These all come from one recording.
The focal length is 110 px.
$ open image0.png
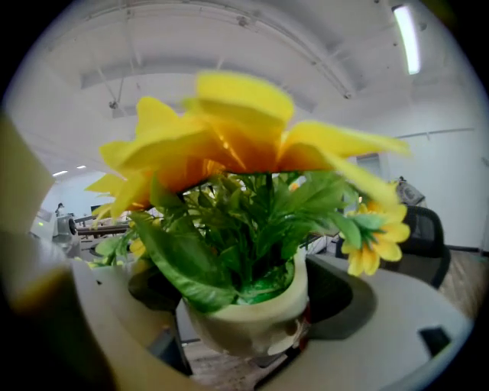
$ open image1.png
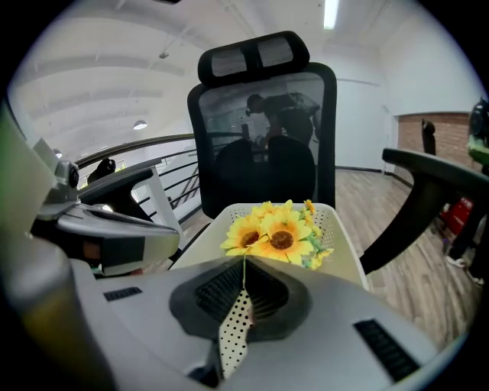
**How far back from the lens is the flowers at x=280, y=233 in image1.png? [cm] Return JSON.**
{"answer_cm": 17}

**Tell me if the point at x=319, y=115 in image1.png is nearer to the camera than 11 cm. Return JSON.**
{"answer": false}

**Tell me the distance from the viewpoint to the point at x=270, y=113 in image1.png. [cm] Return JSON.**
{"answer_cm": 30}

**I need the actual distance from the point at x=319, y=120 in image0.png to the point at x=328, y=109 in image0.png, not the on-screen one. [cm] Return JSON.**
{"answer_cm": 40}

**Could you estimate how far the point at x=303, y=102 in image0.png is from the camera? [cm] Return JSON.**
{"answer_cm": 224}

